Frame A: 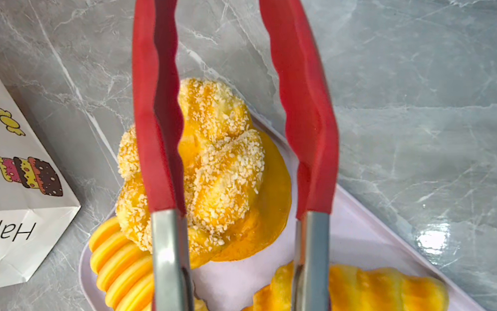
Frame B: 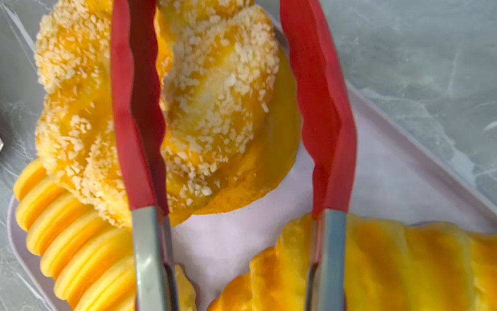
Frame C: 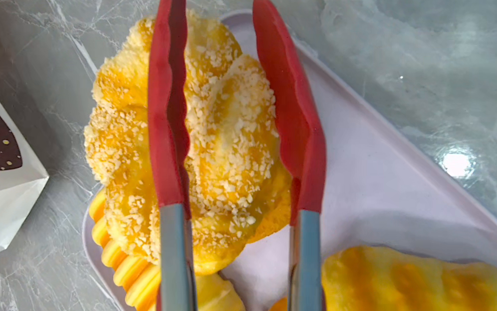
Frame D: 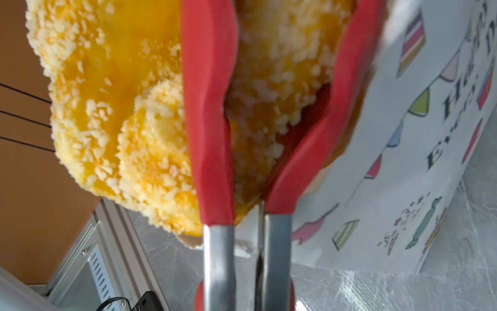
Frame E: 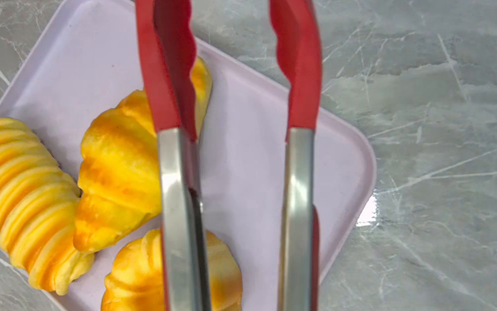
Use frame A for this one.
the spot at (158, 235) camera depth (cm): 8
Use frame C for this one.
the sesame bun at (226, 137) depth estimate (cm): 15
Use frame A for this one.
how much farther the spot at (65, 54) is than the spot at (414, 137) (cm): 17
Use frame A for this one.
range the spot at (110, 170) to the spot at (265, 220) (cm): 20
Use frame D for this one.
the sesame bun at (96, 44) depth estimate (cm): 10
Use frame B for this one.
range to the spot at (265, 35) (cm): 12
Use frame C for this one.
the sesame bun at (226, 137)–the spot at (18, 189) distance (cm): 20
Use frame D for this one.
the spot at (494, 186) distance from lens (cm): 28
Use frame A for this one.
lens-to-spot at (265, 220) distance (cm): 23
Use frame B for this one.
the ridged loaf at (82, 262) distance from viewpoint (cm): 18
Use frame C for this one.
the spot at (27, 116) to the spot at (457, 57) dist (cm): 35
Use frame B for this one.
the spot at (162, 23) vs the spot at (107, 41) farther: spot at (107, 41)
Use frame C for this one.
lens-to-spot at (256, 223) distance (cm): 16
